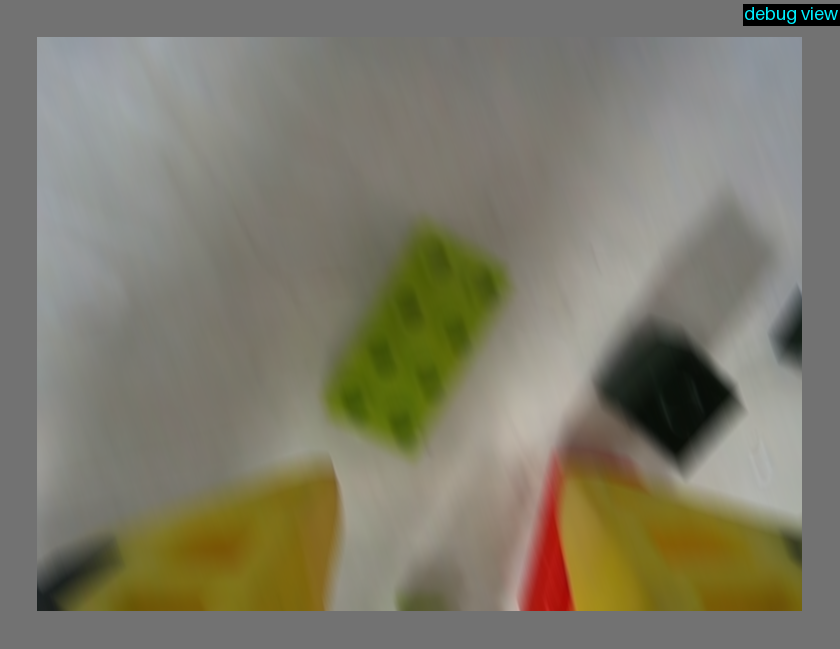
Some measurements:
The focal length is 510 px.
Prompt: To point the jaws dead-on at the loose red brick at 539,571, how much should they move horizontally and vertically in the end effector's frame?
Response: right: 3.3 centimetres / down: 9.2 centimetres

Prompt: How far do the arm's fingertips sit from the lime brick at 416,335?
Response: about 6.3 centimetres

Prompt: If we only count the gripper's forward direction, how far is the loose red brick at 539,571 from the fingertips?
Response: about 5.1 centimetres

